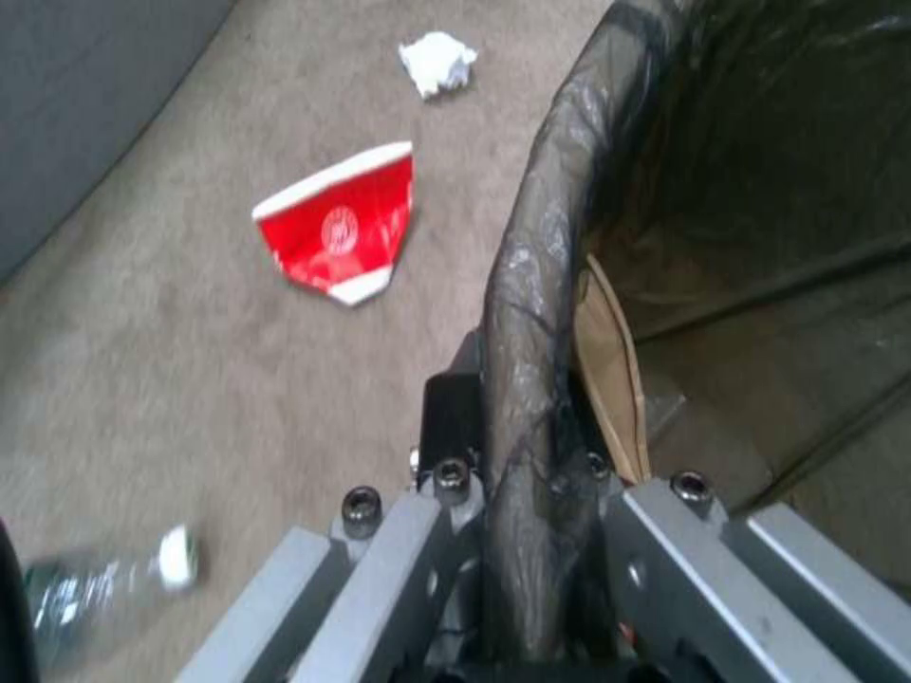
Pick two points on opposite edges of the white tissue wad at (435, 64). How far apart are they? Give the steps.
Physical span ≈ 9.6 cm
Edges: (409, 76), (473, 48)
Span in the image = sqrt((473 - 409)^2 + (76 - 48)^2) = 70 px
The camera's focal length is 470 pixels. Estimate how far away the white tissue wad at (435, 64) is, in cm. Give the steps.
Distance from the camera = focal length * physical span / span in the image = 470 * 9.6 / 70 = 64.5 cm
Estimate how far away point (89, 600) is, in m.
0.373
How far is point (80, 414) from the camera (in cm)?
42.5
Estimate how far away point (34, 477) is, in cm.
39.7
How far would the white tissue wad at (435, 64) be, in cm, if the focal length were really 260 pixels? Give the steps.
Distance from the camera = focal length * physical span / span in the image = 260 * 9.6 / 70 = 35.7 cm
